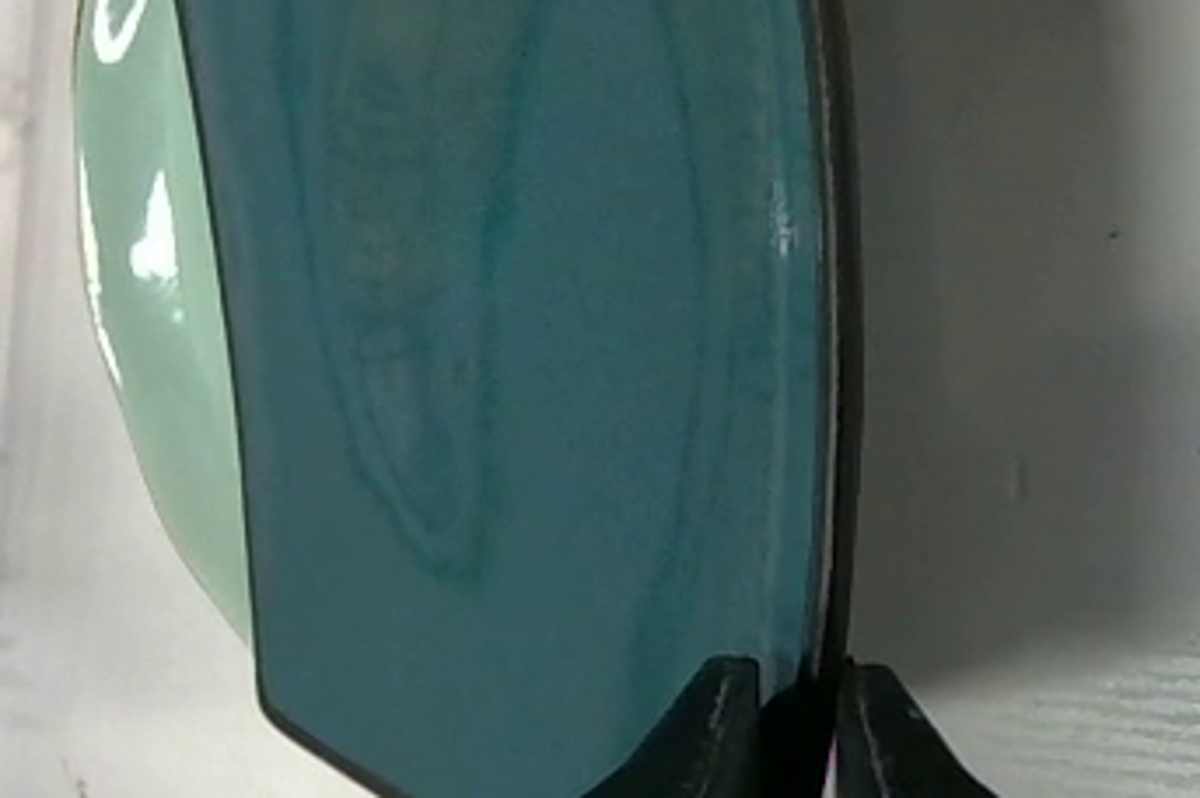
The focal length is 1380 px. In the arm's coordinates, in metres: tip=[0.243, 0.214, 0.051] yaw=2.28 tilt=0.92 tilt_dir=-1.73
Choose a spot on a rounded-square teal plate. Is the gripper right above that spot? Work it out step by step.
Rounded-square teal plate: at (533, 229)
Where the gripper would land: (1036, 597)
Offset right in the picture: about -0.062 m
Offset up in the picture: about 0.049 m
Picture right, in the arm's axes = (cos(yaw), sin(yaw)) = (cos(2.28), sin(2.28)) = (-0.651, 0.759)
Picture up, in the arm's axes = (-sin(yaw), cos(yaw)) = (-0.759, -0.651)
Move = offset right * picture right + offset up * picture up = -0.062 * (-0.651, 0.759) + 0.049 * (-0.759, -0.651) = (0.003, -0.079) m
Goal = tip + move = (0.243, 0.214) + (0.003, -0.079) = (0.246, 0.135) m
Length of the move = sqrt(0.003^2 + (-0.079)^2) = 0.079 m
Lined up (within 0.02 m)? 0.079 >= 0.02, so no
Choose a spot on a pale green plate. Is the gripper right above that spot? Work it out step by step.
Pale green plate: at (138, 260)
Where the gripper would land: (1036, 597)
Offset right in the picture: about -0.209 m
Offset up in the picture: about 0.042 m
Picture right, in the arm's axes = (cos(yaw), sin(yaw)) = (cos(2.28), sin(2.28)) = (-0.651, 0.759)
Picture up, in the arm's axes = (-sin(yaw), cos(yaw)) = (-0.759, -0.651)
Move = offset right * picture right + offset up * picture up = -0.209 * (-0.651, 0.759) + 0.042 * (-0.759, -0.651) = (0.104, -0.186) m
Goal = tip + move = (0.243, 0.214) + (0.104, -0.186) = (0.347, 0.028) m
Length of the move = sqrt(0.104^2 + (-0.186)^2) = 0.213 m
Lined up (within 0.02 m)? 0.213 >= 0.02, so no
